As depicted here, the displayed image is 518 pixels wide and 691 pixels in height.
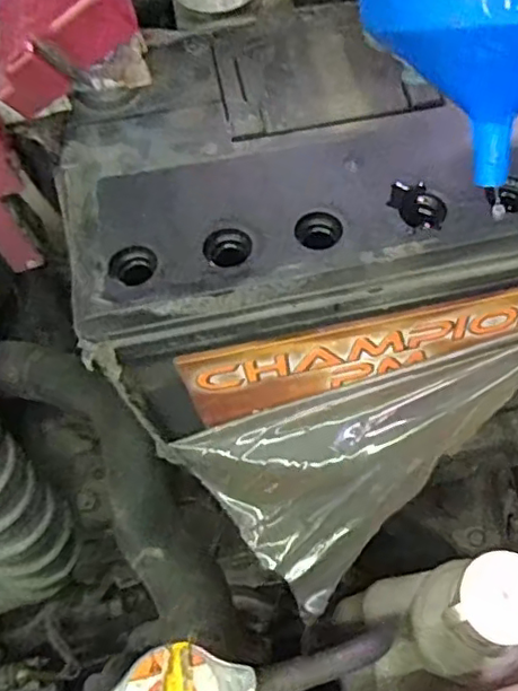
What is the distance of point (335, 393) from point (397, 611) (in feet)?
0.415

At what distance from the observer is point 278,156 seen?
31.2 centimetres

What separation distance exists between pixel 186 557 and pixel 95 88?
0.782 ft

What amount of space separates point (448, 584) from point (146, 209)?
0.231 meters

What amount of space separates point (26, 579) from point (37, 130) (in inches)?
10.27

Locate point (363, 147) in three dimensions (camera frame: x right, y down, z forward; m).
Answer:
(0.050, -0.090, 0.308)

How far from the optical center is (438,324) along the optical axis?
33.0 centimetres

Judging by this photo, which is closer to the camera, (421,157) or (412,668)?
(421,157)

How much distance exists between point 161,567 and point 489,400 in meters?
0.197

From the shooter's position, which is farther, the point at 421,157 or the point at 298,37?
the point at 298,37

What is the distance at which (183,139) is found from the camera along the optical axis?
32.1 cm

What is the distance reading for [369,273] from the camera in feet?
0.928

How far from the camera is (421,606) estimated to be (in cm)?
32.5

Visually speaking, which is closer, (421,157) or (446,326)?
(421,157)

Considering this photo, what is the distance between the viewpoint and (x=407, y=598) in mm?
367

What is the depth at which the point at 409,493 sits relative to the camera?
13.64 inches

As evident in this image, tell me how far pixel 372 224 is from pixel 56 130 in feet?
0.514

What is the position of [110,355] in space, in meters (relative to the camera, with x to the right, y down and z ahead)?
(-0.061, 0.005, 0.298)

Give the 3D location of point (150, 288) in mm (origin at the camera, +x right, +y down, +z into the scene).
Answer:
(-42, -23, 282)

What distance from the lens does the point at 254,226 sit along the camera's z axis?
0.294m

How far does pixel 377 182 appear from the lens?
30.0 centimetres
